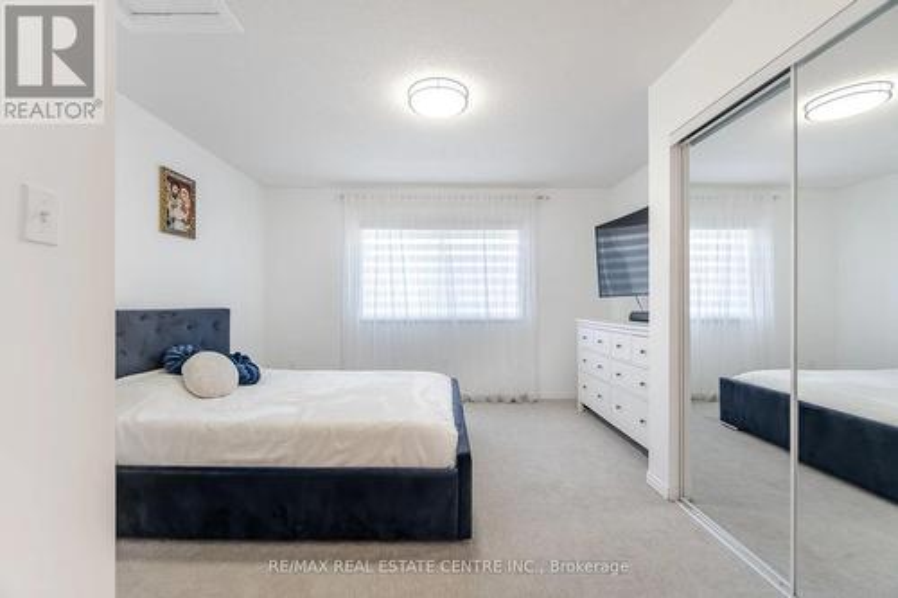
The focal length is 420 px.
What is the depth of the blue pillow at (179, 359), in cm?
285.0
